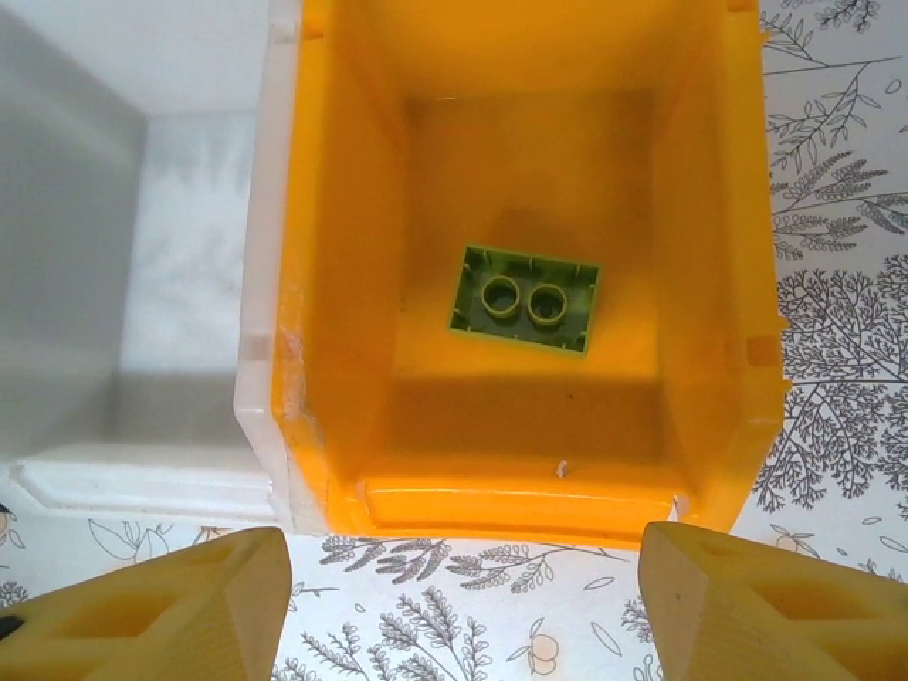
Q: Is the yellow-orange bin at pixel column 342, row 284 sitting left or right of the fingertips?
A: left
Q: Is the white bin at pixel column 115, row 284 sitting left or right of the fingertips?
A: left
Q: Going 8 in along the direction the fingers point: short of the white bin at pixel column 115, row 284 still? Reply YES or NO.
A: NO
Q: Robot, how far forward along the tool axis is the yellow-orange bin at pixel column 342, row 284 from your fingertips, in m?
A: 0.086 m
